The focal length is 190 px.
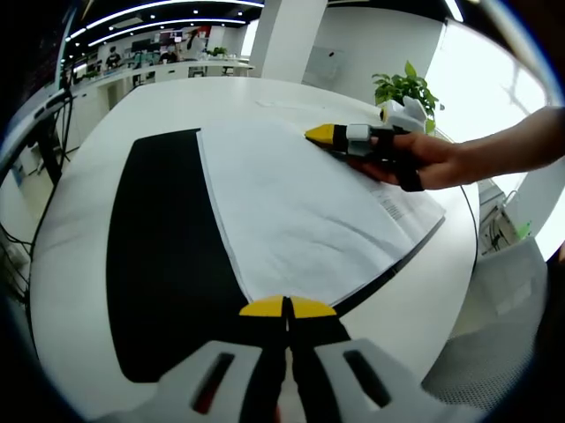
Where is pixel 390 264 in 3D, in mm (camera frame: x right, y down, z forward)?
(104, 52, 157)

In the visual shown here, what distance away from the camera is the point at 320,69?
8.491ft

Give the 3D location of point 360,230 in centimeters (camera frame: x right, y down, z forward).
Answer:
(7.8, 1.9, 18.0)

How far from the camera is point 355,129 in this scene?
0.217 meters

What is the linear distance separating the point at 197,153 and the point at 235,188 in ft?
0.291

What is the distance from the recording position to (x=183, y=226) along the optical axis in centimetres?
14.4

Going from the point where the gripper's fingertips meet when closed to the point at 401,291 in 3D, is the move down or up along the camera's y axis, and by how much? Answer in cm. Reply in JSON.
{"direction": "down", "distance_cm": 2.1}

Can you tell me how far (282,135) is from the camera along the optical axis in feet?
0.960

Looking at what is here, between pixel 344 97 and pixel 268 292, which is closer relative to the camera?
pixel 268 292

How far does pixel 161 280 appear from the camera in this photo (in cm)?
10.8

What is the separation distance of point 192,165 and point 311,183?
0.478ft

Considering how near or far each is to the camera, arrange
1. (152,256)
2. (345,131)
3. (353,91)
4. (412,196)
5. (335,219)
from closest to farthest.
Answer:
1. (152,256)
2. (335,219)
3. (345,131)
4. (412,196)
5. (353,91)

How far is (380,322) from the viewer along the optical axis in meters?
0.123

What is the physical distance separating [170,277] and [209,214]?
0.221 feet

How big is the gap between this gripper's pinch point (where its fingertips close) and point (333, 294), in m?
0.038

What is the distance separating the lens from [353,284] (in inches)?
5.50

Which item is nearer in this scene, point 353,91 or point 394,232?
point 394,232

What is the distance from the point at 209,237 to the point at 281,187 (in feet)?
0.312

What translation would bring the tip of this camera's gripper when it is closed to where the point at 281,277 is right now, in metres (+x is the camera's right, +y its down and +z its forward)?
(-0.006, -0.010, 0.017)

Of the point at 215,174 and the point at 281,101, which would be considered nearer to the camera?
the point at 215,174

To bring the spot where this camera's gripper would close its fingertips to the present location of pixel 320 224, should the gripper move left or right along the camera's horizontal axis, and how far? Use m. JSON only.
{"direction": "right", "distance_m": 0.031}

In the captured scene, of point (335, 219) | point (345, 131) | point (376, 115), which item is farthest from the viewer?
point (376, 115)

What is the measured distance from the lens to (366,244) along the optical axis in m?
0.169

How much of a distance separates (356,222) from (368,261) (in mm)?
46

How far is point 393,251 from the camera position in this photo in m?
0.169

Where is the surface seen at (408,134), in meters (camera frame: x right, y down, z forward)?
(0.167, -0.105, 0.195)

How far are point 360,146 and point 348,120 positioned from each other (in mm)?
379
